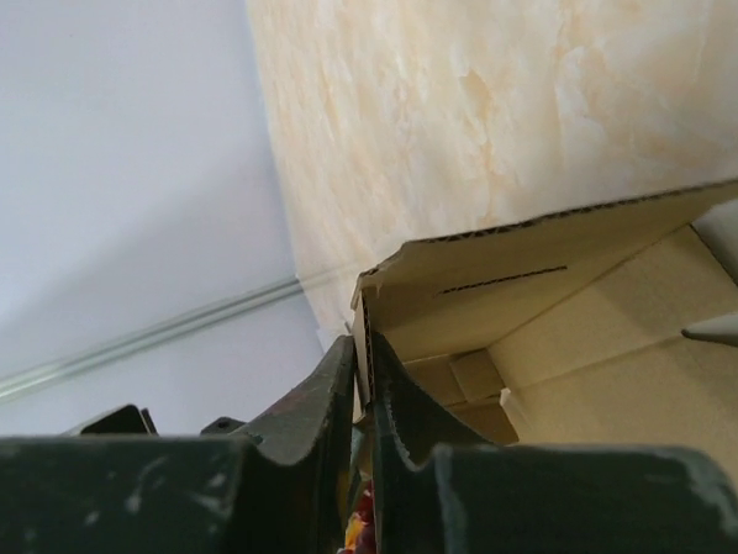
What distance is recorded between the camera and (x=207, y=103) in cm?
61.5

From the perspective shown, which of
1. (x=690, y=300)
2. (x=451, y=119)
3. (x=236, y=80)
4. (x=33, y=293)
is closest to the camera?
(x=690, y=300)

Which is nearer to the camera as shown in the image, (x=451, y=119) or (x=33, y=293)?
(x=451, y=119)

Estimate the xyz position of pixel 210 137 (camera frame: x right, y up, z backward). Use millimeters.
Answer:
(-215, 189, -656)

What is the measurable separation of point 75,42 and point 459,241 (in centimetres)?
57.0

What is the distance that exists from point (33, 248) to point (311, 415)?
752 mm

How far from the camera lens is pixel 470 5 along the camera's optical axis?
16.8 centimetres

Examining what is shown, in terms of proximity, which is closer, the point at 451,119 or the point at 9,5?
the point at 451,119

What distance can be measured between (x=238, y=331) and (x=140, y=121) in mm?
455

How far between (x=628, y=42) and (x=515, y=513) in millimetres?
124

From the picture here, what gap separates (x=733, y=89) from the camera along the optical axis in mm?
97

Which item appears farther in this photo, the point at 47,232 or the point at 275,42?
the point at 47,232

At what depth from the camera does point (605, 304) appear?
6.22 inches

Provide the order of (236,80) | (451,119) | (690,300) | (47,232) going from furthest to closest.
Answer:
(47,232)
(236,80)
(451,119)
(690,300)

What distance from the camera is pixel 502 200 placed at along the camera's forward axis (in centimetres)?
19.1

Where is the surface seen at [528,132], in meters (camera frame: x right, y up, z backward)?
(0.054, 0.049, -0.162)

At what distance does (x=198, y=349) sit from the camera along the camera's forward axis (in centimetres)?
91.7

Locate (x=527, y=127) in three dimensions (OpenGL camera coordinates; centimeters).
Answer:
(5.3, 5.0, -16.2)

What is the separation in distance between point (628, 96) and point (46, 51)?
0.581 metres

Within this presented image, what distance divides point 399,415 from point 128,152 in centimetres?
65.0

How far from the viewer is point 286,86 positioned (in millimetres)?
483

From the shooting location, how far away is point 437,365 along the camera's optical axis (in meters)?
0.246

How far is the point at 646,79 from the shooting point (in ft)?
0.377
